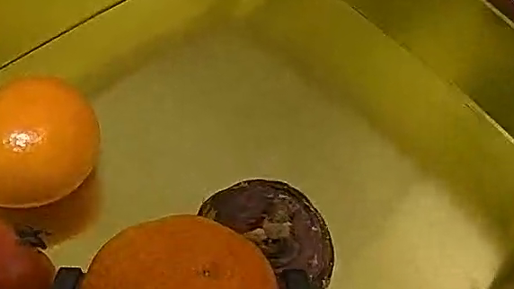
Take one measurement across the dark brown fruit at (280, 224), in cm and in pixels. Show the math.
True size ≈ 3.4 cm
Opposite edges: (228, 187), (335, 265)
Apparent size = sqrt((335 - 228)^2 + (265 - 187)^2) = 132 px
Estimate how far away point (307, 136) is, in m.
0.177
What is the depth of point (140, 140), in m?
0.172
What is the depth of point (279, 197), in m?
0.135
